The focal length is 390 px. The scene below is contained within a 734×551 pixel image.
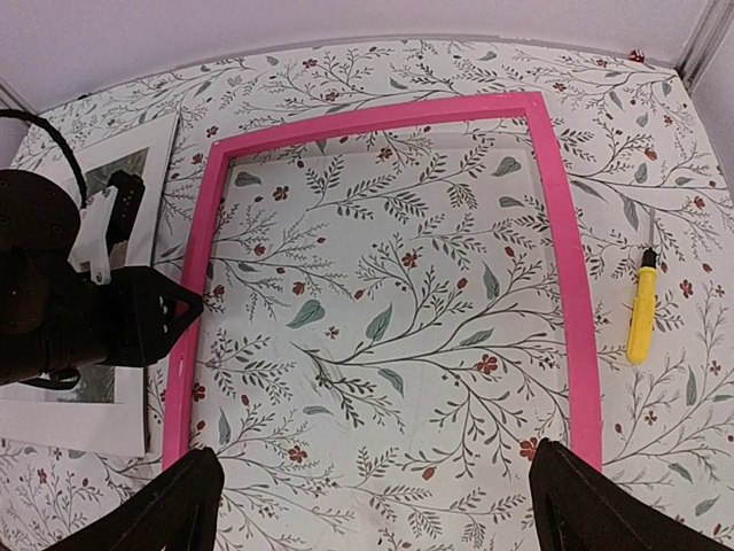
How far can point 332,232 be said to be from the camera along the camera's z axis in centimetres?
34.3

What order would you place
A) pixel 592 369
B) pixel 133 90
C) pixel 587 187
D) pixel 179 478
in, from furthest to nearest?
1. pixel 133 90
2. pixel 587 187
3. pixel 592 369
4. pixel 179 478

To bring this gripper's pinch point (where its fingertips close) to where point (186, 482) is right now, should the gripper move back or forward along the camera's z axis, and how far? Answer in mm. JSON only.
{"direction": "back", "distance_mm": 18}

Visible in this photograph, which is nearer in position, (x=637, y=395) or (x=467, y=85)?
(x=637, y=395)

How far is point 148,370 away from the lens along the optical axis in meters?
0.322

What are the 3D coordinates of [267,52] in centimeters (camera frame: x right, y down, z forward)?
(-13.6, -29.7, 45.6)

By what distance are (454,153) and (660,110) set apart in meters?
0.275

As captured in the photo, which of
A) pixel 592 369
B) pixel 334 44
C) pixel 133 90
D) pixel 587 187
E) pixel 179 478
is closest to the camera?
pixel 179 478

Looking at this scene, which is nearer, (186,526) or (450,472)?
(186,526)

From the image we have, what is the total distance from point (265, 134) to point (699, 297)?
1.516 feet

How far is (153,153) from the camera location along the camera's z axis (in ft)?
1.364

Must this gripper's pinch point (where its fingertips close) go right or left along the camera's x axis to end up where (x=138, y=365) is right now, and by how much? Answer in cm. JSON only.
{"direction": "left", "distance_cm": 15.1}

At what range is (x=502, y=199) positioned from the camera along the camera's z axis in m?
0.332

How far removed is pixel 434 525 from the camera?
24.7cm

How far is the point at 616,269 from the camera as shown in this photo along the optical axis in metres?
0.294

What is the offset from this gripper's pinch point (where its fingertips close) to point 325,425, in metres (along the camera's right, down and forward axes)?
(-0.035, 0.065, 0.192)

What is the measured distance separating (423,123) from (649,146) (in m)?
0.252

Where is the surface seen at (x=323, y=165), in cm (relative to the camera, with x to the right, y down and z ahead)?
(-4.4, -10.5, 37.1)

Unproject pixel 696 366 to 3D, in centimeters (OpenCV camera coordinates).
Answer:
(28.7, 8.2, 25.2)

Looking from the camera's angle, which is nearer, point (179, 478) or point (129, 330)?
point (179, 478)

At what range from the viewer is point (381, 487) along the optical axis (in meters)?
0.263

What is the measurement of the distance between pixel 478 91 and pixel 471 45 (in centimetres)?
8.6

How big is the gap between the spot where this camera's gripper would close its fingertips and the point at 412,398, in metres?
0.198

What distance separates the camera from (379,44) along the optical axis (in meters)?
0.430

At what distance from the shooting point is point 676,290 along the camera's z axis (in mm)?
278

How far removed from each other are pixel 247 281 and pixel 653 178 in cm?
41.3

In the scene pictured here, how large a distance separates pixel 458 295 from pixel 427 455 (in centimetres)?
12.7
